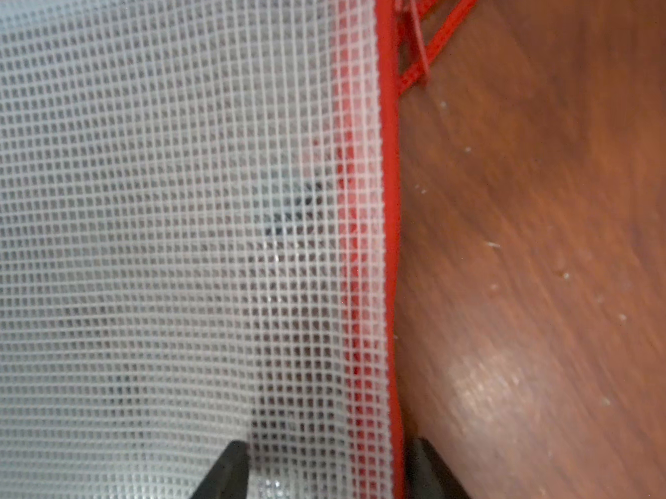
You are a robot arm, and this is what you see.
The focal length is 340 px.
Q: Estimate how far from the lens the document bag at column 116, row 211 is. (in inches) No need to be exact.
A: Around 4 inches
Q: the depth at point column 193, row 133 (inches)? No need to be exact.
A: Around 4 inches
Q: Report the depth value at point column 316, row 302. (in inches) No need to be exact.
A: Around 4 inches
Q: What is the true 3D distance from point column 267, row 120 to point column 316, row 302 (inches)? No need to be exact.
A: Around 2 inches
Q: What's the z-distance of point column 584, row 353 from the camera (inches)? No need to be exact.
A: Around 4 inches
